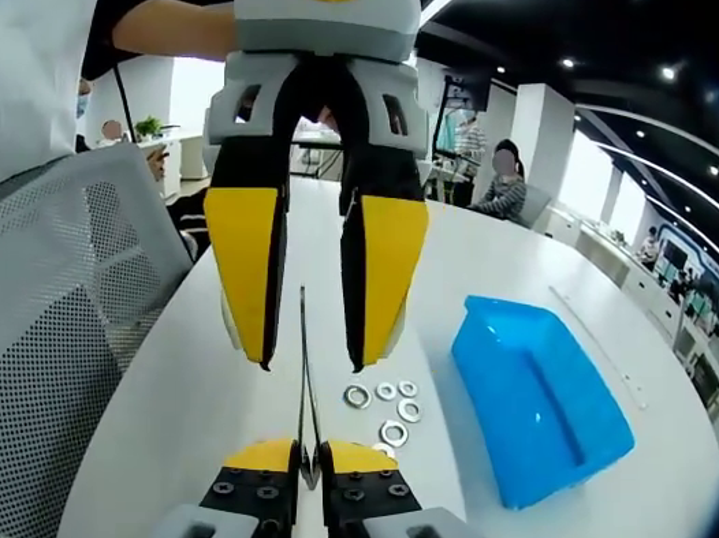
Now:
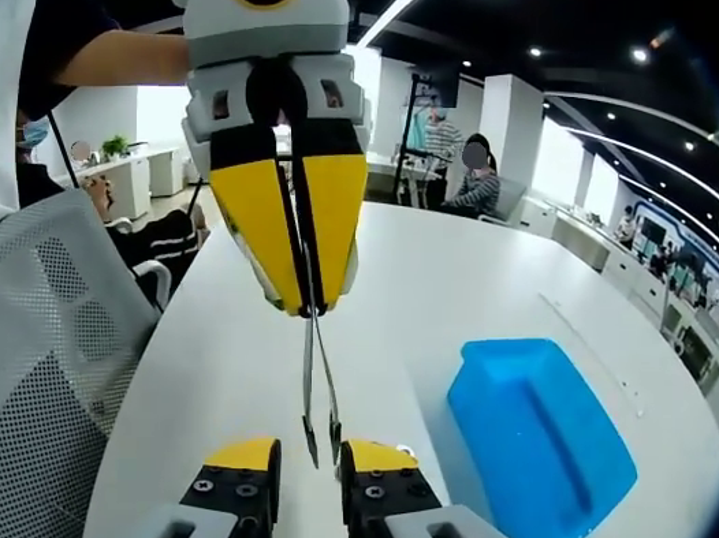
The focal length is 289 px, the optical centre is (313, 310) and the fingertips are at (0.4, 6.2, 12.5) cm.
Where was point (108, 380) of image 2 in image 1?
[137, 320]
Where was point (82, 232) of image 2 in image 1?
[132, 182]
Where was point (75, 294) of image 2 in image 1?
[119, 235]
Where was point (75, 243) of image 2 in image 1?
[124, 191]
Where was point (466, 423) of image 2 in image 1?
[469, 375]
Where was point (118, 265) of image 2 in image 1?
[162, 217]
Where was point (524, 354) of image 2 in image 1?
[526, 319]
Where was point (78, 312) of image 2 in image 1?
[121, 252]
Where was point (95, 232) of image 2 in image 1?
[144, 184]
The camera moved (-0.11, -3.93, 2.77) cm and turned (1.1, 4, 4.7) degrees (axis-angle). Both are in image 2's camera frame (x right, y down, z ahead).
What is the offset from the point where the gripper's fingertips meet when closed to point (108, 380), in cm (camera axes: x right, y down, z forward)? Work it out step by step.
In image 1: (137, 320)
Lens distortion: too large to triangulate
Depth ≈ 20.2 cm
Right of the camera ≈ -18.0 cm
Down from the camera ≈ 6.1 cm
Offset = (right, down, depth) - fingertips = (-18.0, 6.1, 20.2) - (0.4, 6.2, 12.5) = (-18.4, -0.1, 7.7) cm
Would closing now pinch that exact spot? no
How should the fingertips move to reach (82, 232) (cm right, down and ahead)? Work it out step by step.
In image 1: (132, 182)
Lens distortion: too large to triangulate
Depth ≈ 18.9 cm
Right of the camera ≈ -20.5 cm
Down from the camera ≈ -6.9 cm
Offset = (right, down, depth) - fingertips = (-20.5, -6.9, 18.9) - (0.4, 6.2, 12.5) = (-20.9, -13.1, 6.4) cm
Would closing now pinch that exact spot? no
